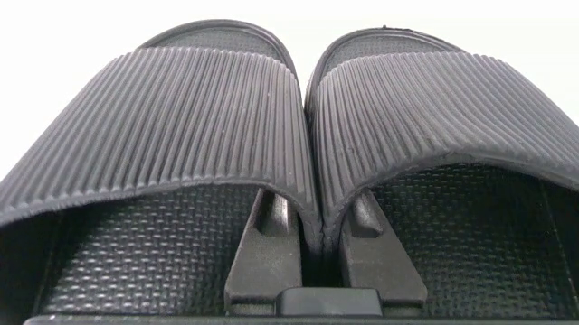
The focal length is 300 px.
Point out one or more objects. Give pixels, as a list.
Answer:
- black slippers (208,117)

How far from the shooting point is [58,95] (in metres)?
0.26
